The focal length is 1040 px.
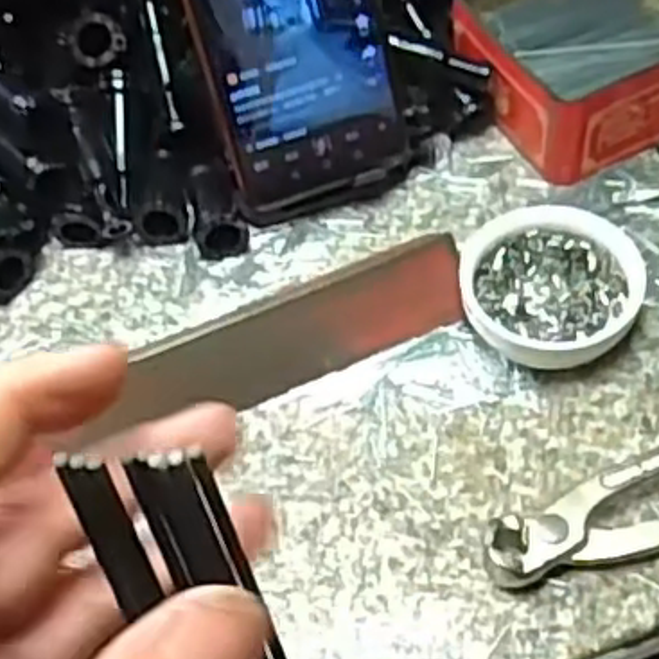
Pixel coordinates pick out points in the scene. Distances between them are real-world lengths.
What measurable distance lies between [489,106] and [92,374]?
35.8 cm

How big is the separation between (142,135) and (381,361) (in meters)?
0.164

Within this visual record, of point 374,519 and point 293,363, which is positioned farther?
point 293,363

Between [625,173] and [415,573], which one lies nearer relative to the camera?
[415,573]

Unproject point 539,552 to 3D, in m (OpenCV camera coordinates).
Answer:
(0.075, 0.080, 0.362)

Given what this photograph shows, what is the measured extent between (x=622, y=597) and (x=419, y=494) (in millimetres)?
85

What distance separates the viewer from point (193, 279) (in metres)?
0.476

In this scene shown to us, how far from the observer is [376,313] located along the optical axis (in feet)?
1.449

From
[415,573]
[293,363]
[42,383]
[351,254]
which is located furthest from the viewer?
[351,254]

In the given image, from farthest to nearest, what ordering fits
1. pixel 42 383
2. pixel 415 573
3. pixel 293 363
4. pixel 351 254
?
pixel 351 254 > pixel 293 363 > pixel 415 573 > pixel 42 383

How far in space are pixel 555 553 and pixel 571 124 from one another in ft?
0.658

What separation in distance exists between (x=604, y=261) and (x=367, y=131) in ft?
0.391

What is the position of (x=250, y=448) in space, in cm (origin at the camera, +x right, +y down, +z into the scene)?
(-3.2, 4.8, 41.7)

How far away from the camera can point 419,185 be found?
49.8 cm

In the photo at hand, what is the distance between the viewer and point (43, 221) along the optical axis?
1.554ft

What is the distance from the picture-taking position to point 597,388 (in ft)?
1.376

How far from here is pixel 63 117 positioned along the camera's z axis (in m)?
0.479

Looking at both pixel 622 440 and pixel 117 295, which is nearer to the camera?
pixel 622 440

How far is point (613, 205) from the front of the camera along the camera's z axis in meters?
0.478

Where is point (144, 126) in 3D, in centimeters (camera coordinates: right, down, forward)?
(-8.6, -9.3, 50.4)

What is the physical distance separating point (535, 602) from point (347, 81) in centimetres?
23.4

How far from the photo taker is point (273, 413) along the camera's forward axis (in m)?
0.427

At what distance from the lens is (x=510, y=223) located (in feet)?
1.460
